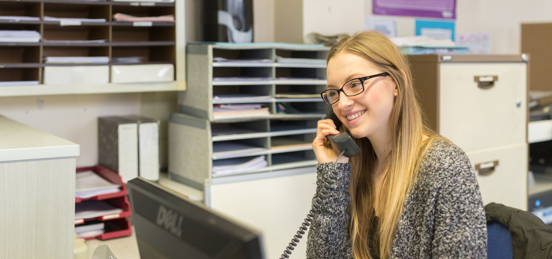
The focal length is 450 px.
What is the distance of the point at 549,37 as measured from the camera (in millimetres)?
2348

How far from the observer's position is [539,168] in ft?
7.72

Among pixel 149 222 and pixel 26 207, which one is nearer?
pixel 149 222

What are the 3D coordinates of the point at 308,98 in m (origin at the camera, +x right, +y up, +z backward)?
(0.12, 0.12, -1.67)

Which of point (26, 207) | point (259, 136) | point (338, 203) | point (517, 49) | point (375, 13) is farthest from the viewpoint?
point (517, 49)

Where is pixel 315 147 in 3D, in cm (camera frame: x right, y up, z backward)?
(11, -5, -118)

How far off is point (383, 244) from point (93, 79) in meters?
1.04

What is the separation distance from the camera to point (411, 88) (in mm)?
1027

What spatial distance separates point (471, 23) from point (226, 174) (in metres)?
1.71

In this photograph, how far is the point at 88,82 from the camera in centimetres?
145

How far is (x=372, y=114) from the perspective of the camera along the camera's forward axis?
1.01m

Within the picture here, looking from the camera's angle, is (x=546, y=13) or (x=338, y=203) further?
(x=546, y=13)

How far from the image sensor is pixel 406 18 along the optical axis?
222cm

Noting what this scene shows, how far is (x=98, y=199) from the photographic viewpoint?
1385 mm

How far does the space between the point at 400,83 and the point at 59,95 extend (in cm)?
123

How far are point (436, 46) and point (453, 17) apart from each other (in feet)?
2.55

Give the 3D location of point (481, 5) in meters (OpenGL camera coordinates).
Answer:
(1.14, 0.69, -2.47)

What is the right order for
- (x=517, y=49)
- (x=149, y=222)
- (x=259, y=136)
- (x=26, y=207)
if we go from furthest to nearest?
(x=517, y=49) > (x=259, y=136) > (x=26, y=207) > (x=149, y=222)

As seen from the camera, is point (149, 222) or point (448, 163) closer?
point (149, 222)

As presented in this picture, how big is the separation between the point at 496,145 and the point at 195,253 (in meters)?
1.63

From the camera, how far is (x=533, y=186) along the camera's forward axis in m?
2.08

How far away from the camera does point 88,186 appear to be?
142cm

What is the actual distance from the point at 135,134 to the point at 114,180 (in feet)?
0.56
